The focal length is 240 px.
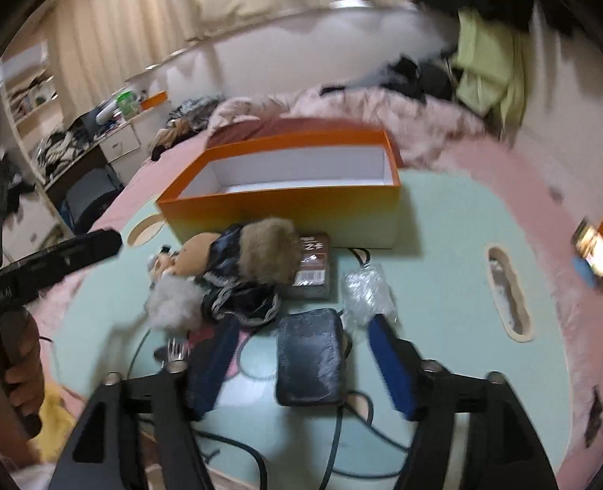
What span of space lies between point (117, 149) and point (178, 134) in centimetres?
42.5

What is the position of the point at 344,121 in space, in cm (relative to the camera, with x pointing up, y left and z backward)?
(20.6, -7.1, -36.2)

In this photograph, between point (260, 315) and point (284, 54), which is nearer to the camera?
point (260, 315)

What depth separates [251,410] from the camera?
0.13m

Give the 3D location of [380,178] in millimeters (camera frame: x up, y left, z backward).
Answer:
(83, -97, -280)

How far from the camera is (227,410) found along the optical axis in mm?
131

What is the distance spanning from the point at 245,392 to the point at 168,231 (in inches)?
9.60

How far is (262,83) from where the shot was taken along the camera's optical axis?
1.15m

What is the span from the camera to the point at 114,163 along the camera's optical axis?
117.6cm

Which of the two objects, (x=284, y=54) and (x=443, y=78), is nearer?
(x=443, y=78)

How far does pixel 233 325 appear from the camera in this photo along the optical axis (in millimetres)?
100

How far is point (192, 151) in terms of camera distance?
102.2 cm

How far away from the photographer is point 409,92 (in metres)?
0.76

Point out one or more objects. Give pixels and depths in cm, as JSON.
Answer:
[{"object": "dark blue pouch", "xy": [307, 358], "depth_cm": 12.5}, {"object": "brown card box", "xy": [314, 271], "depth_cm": 17.9}]

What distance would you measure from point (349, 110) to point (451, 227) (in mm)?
494

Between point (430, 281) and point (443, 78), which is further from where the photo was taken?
point (443, 78)

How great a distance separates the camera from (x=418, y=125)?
0.43 meters

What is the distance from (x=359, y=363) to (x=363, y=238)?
0.10m
